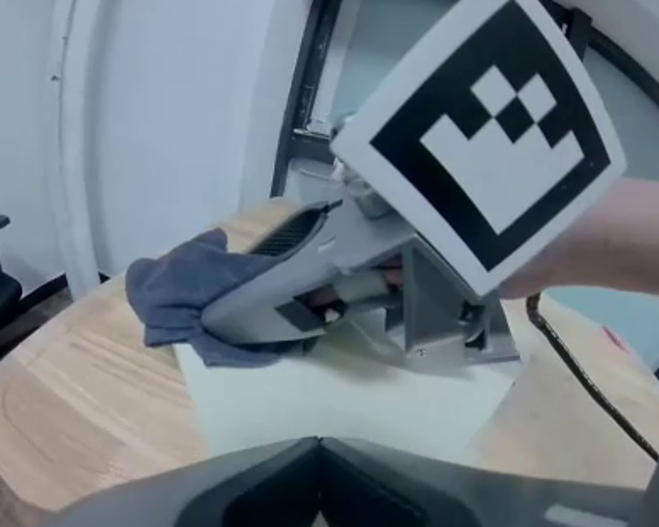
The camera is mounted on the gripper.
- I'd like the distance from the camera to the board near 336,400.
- I'd say 12.6 centimetres.
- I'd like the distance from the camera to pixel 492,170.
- I'd say 7.3 centimetres.
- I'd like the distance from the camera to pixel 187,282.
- I'd say 13.9 centimetres.
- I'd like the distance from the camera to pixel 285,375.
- I'd say 13.5 centimetres.
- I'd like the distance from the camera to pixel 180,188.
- I'd say 88.7 centimetres.
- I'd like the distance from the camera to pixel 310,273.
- I'd say 11.1 centimetres.
